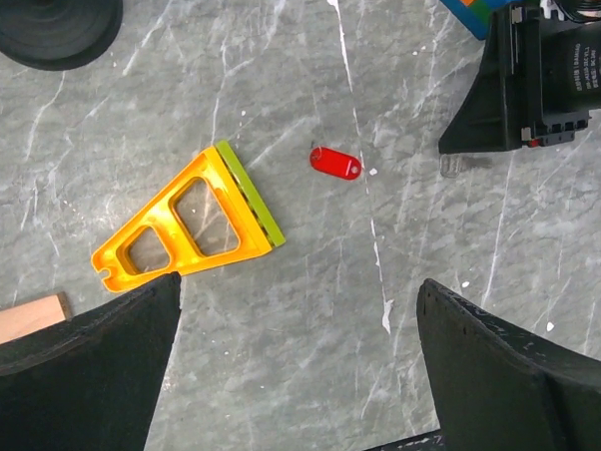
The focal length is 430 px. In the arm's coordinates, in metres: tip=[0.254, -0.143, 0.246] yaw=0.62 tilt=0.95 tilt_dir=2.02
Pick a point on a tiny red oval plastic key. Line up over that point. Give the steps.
Tiny red oval plastic key: pixel (332, 163)
Where the gripper would land: (247, 264)
Error right in the picture: about 0.073 m
Error up in the picture: about 0.093 m
Picture right, in the arm's axes = (cos(yaw), sin(yaw)) = (cos(0.62), sin(0.62)) = (0.814, 0.581)
Picture up, in the arm's axes = (-sin(yaw), cos(yaw)) = (-0.581, 0.814)
Move = error right * picture right + error up * picture up = 0.073 * (0.814, 0.581) + 0.093 * (-0.581, 0.814) = (0.005, 0.118) m
Target = tip + move = (0.254, -0.143) + (0.005, 0.118) = (0.259, -0.025) m
Distance to move = sqrt(0.005^2 + 0.118^2) = 0.118 m
Lined up before moving (within 0.02 m)? 0.118 >= 0.02, so no
